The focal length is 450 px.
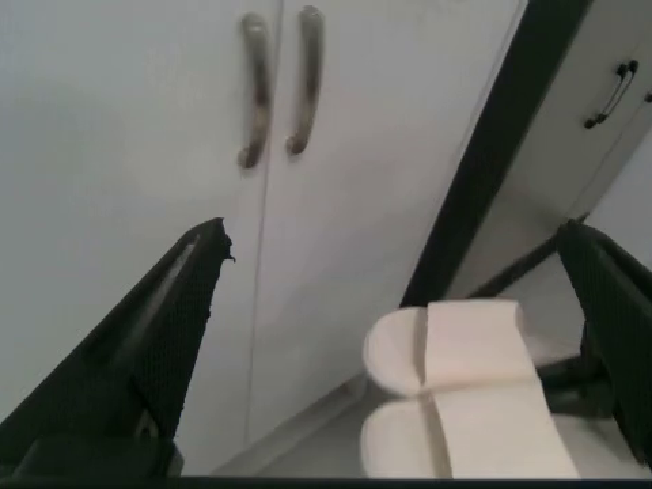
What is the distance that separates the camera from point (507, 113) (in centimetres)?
58.1

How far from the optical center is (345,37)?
12.98 inches

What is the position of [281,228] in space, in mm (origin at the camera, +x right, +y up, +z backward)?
(-41, 15, -424)

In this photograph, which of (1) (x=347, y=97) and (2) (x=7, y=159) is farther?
(1) (x=347, y=97)

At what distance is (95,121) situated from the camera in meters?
0.257

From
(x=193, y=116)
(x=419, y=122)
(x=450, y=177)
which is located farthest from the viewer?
(x=450, y=177)

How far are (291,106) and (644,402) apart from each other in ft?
0.993

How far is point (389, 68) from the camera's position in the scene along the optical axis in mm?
380

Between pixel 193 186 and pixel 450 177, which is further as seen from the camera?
pixel 450 177

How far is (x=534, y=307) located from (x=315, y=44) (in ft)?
3.705

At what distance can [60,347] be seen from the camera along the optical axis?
34.3 centimetres

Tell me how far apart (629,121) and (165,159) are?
43.98 inches

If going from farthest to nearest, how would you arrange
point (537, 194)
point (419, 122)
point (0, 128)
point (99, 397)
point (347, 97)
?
1. point (537, 194)
2. point (419, 122)
3. point (347, 97)
4. point (0, 128)
5. point (99, 397)

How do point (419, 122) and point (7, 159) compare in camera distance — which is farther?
point (419, 122)

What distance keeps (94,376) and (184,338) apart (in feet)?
0.081

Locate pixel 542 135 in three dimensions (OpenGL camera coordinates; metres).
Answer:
(0.362, 0.184, -0.711)

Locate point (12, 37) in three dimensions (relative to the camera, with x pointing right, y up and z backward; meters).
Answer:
(-0.142, 0.094, -0.211)

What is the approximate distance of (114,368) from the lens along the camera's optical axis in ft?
0.264

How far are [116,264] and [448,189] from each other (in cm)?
44.0

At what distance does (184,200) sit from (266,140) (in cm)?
7.7

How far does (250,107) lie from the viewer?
1.044 feet

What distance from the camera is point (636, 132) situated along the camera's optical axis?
1.109 m

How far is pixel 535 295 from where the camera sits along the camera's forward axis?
4.078ft
